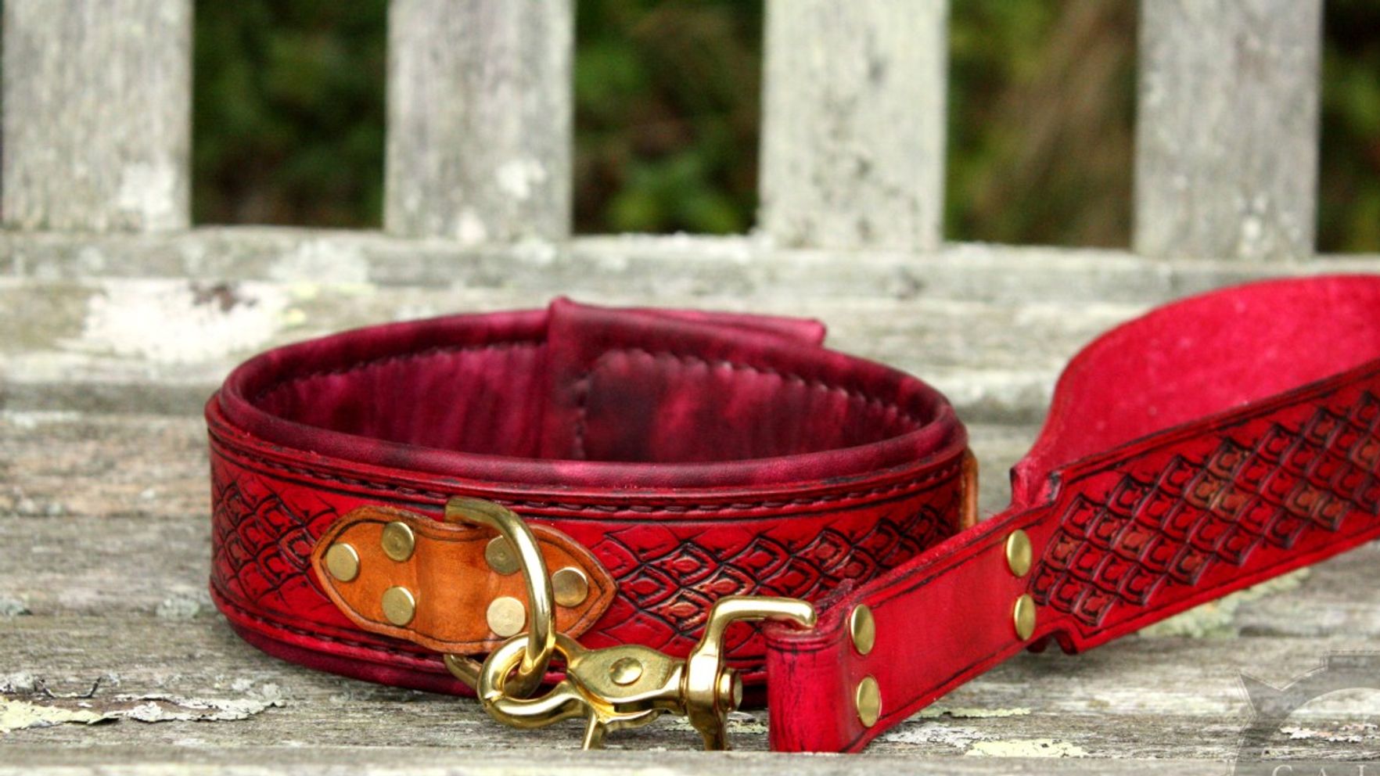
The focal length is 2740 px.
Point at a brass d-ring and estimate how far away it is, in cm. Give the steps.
Location: (538, 594)
Edge pixels: (501, 504), (519, 695)
Apparent size = √((519 − 501)² + (695 − 504)²) = 192 px
Real size ≈ 3.2 cm
Distance from the camera = focal length × real size ÷ apparent size = 2740 × 3.2 ÷ 192 = 45.7 cm
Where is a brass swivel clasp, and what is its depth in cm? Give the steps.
Location: (602, 667)
Edge pixels: (446, 655), (740, 686)
Apparent size = √((740 − 446)² + (686 − 655)²) = 296 px
Real size ≈ 4.9 cm
Distance from the camera = focal length × real size ÷ apparent size = 2740 × 4.9 ÷ 296 = 45.4 cm
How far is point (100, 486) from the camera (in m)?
0.612
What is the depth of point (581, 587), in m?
0.477
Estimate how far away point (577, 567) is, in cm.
47.6
